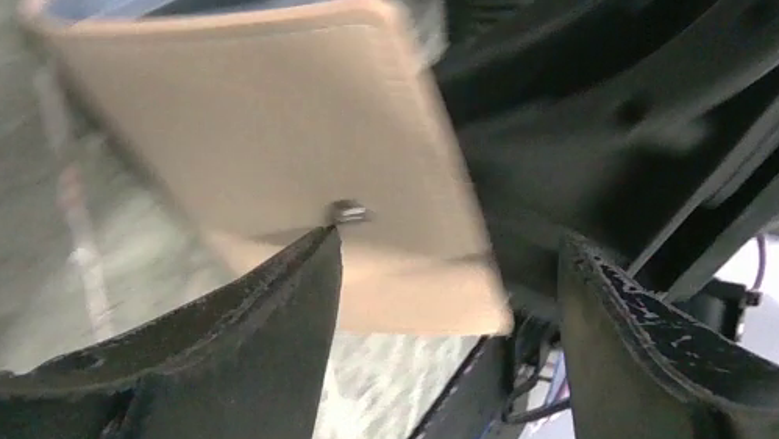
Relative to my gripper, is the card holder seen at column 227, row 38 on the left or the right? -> Left.
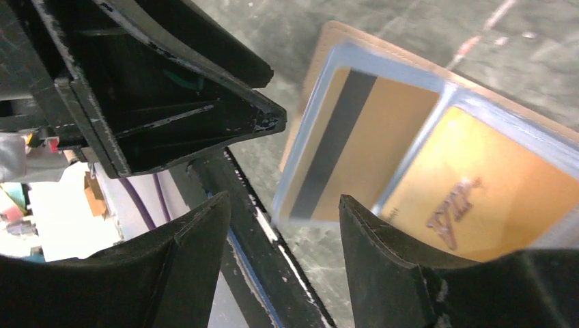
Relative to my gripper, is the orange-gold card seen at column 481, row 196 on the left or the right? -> Right.
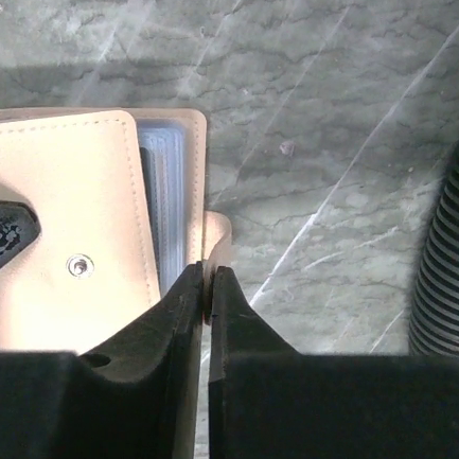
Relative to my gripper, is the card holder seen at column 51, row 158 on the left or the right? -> Left.
